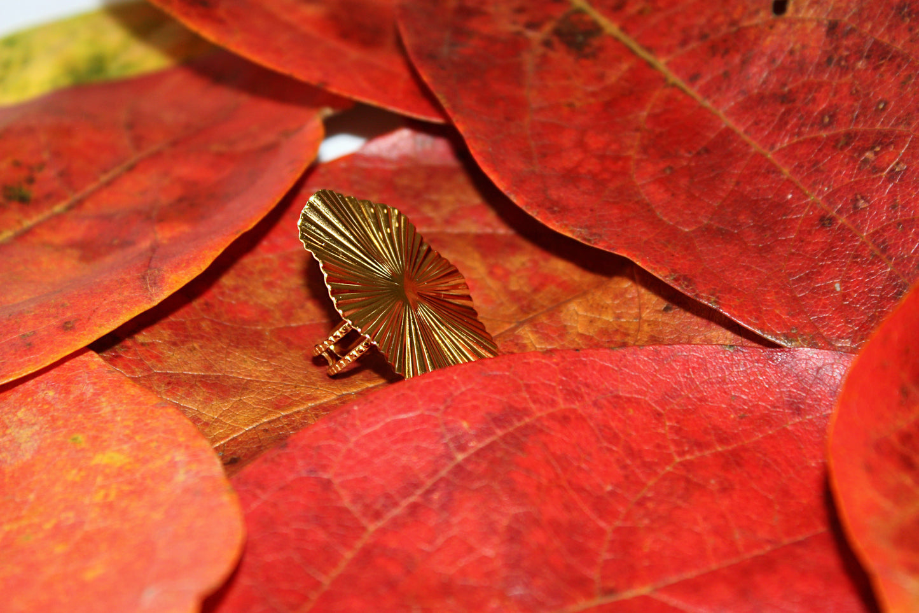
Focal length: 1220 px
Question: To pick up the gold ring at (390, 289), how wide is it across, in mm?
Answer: 24 mm

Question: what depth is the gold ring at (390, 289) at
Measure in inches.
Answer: 5.4 in

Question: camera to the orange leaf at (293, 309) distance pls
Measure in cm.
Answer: 13.8 cm

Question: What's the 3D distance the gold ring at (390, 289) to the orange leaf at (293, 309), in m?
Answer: 0.011 m

